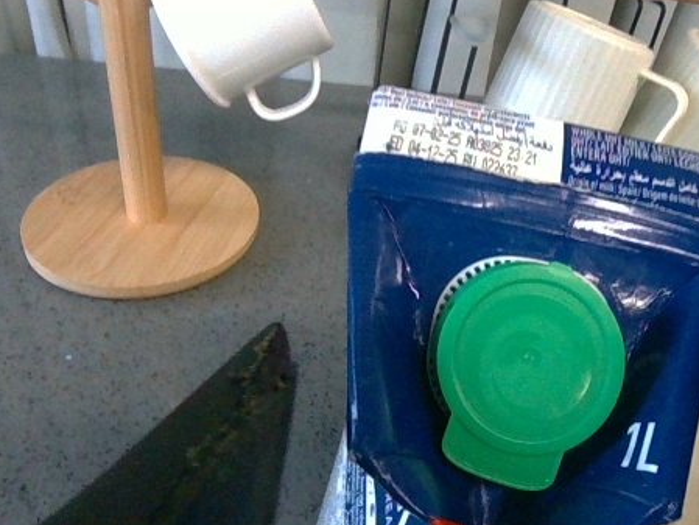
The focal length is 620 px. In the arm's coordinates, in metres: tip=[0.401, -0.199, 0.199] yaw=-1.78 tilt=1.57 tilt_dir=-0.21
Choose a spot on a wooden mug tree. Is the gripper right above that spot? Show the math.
Wooden mug tree: at (142, 223)
Going straight down, the gripper lands at: (496, 331)
Gap right in the picture ≈ -0.153 m
Gap up in the picture ≈ 0.224 m
Picture right, in the arm's axes = (cos(yaw), sin(yaw)) = (cos(-1.78), sin(-1.78)) = (-0.208, -0.978)
Picture up, in the arm's axes = (-sin(yaw), cos(yaw)) = (0.978, -0.208)
Move = gap right · picture right + gap up · picture up = -0.153 · (-0.208, -0.978) + 0.224 · (0.978, -0.208) = (0.251, 0.103) m
Goal = tip + move = (0.401, -0.199) + (0.251, 0.103) = (0.652, -0.096) m
Length of the move = √(0.251² + 0.103²) = 0.271 m
Lined up (within 0.02 m)? 0.271 ≥ 0.02, so no
